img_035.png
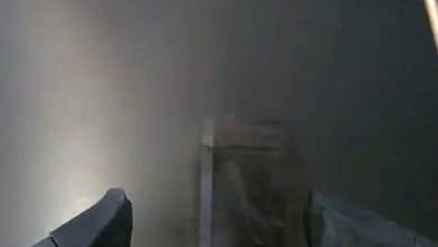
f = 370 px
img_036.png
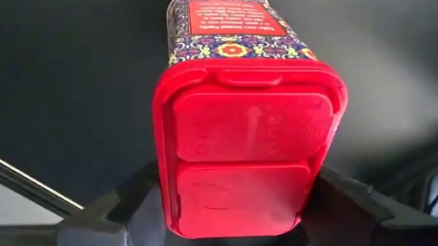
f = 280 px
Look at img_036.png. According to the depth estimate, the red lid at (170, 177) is 8.2 centimeters from the camera.
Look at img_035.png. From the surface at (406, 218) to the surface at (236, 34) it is 12.6 centimeters.
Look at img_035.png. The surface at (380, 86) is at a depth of 19.8 centimeters.
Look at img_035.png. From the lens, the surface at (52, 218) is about 17.3 centimeters away.
